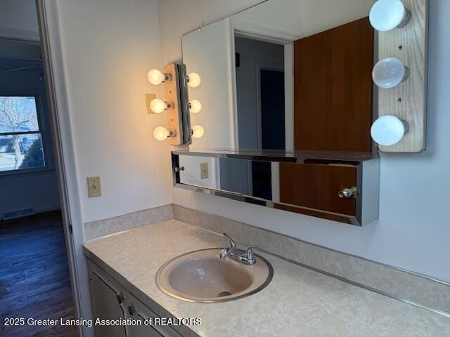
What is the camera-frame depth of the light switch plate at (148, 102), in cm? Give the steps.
Opposite edges: (150, 93), (150, 113)
Physical span across the line of sight ≈ 12.0 cm
Span in pixels = 113 − 93 = 20 px
Focal length ≈ 330 px
Distance = focal length × physical span / span in pixels = 330 × 12.0 / 20 = 198.0 cm
